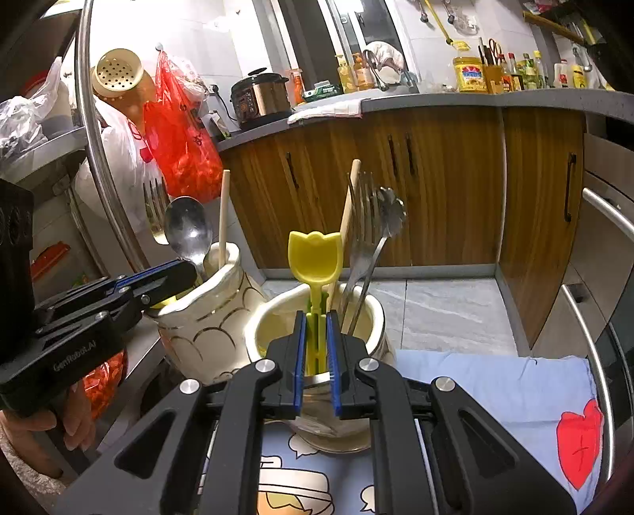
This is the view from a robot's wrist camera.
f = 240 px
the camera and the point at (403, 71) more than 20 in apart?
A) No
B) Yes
B
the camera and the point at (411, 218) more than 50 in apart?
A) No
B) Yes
A
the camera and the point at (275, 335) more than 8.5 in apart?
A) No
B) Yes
A
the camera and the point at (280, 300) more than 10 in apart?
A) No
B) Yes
A
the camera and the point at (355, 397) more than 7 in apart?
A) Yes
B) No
B
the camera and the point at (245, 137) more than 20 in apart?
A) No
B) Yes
B
